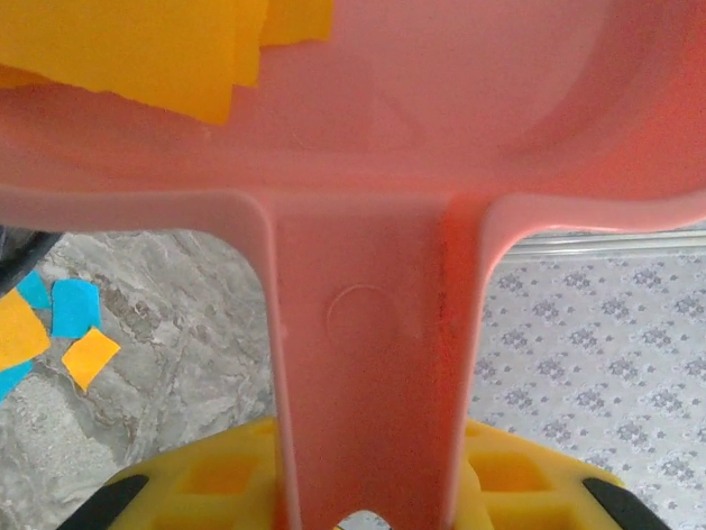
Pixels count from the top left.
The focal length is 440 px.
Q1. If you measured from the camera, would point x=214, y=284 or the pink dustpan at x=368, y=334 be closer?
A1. pink dustpan at x=368, y=334

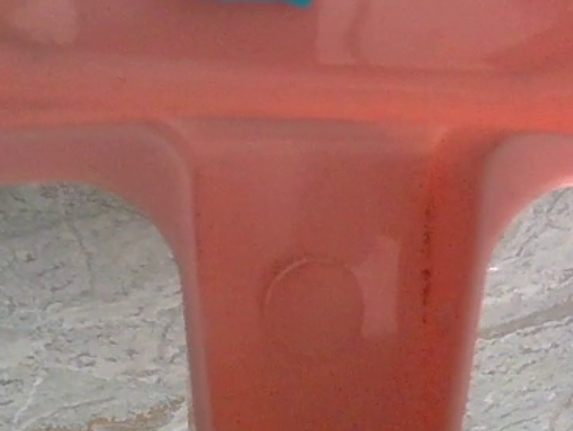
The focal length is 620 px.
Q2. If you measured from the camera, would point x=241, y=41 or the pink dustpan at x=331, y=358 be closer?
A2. pink dustpan at x=331, y=358

